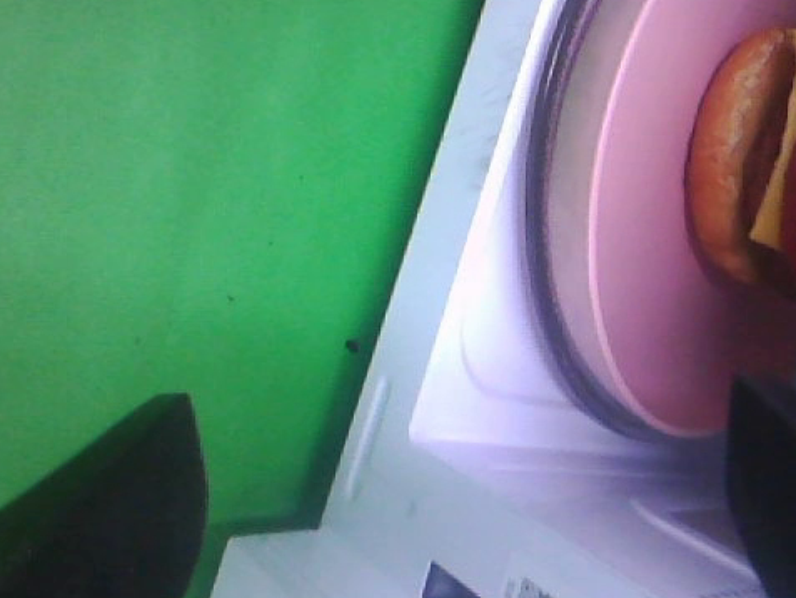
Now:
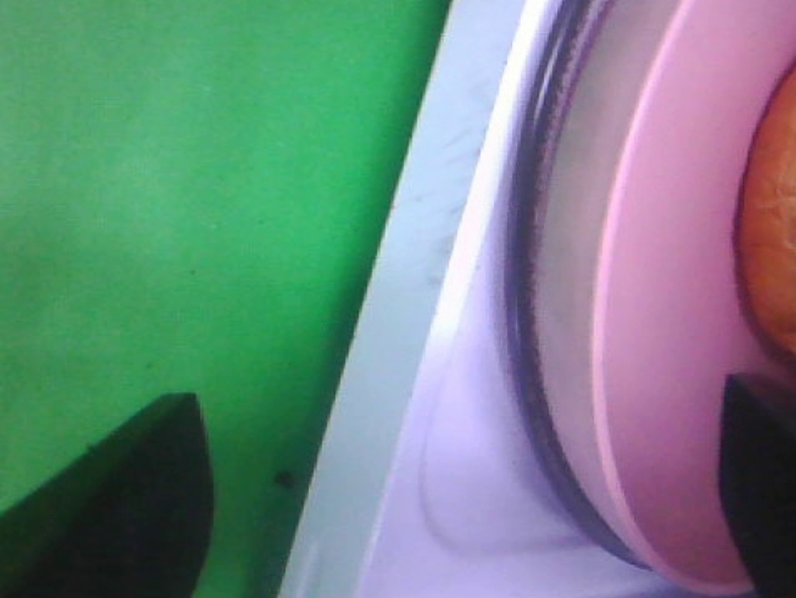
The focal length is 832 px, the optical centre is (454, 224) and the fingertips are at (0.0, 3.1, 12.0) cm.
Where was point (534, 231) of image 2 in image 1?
[548, 153]
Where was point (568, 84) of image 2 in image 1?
[571, 52]
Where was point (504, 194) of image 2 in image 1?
[525, 128]
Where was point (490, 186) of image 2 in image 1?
[516, 122]
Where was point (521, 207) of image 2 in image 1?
[538, 137]
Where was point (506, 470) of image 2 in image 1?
[522, 343]
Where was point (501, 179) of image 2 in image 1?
[524, 118]
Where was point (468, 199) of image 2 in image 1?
[501, 130]
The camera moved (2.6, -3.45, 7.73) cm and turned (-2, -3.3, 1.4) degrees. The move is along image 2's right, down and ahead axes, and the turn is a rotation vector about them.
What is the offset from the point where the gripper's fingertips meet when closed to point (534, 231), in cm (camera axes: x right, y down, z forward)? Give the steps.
Match in image 1: (548, 153)
Lens distortion: small
With the camera's turn undone = (548, 153) rotated by (2, 3.3, -1.4) degrees = (595, 120)
Shift in y = 120 - 231 = -111 px
Pixels from centre = 120 - 224 = -104 px
Depth = (focal length × move down - pixels from centre × move ahead) / shift = (832 × (-3.45) - (-104) × 7.73) / (-111) = (-2870.4 - (-803.92)) / (-111) = -2066.48 / (-111) = 18.6 cm
Right of the camera = (x - centre x) × depth / focal length = (534 - 454) × 18.6 / 832 = 1.8 cm
Down from the camera = (y - centre y) × depth / focal length = (231 - 224) × 18.6 / 832 = 0.2 cm
Offset = (right, down, depth) - fingertips = (1.8, 0.2, 18.6) - (0.0, 3.1, 12.0) = (1.8, -2.9, 6.6) cm
If I closed now, would that point be between the fingertips? no
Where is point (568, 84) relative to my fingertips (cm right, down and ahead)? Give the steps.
Match in image 1: (571, 52)
Lens distortion: small
With the camera's turn undone = (571, 52) rotated by (2, 3.3, -1.4) degrees = (617, 16)
Shift in y = 16 - 84 = -68 px
Pixels from centre = 16 - 224 = -208 px
Depth = (focal length × move down - pixels from centre × move ahead) / shift = (832 × (-3.45) - (-208) × 7.73) / (-68) = (-2870.4 - (-1607.84)) / (-68) = -1262.56 / (-68) = 18.6 cm
Right of the camera = (x - centre x) × depth / focal length = (568 - 454) × 18.6 / 832 = 2.5 cm
Down from the camera = (y - centre y) × depth / focal length = (84 - 224) × 18.6 / 832 = -3.1 cm
Offset = (right, down, depth) - fingertips = (2.5, -3.1, 18.6) - (0.0, 3.1, 12.0) = (2.5, -6.2, 6.6) cm
If I closed now, would that point be between the fingertips? no
